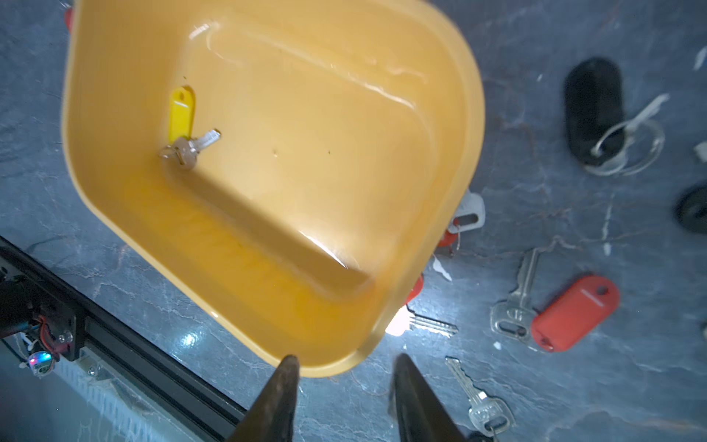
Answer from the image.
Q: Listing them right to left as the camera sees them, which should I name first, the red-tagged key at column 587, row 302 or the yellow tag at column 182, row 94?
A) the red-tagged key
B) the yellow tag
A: A)
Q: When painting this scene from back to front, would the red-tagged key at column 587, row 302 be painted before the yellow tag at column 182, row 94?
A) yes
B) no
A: B)
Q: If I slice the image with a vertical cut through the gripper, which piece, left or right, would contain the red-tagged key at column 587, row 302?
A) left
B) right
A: B)
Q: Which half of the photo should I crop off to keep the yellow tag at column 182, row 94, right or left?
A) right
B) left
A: A)
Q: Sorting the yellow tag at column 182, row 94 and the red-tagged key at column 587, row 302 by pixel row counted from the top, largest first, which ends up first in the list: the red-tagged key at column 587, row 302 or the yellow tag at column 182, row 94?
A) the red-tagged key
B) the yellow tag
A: A)
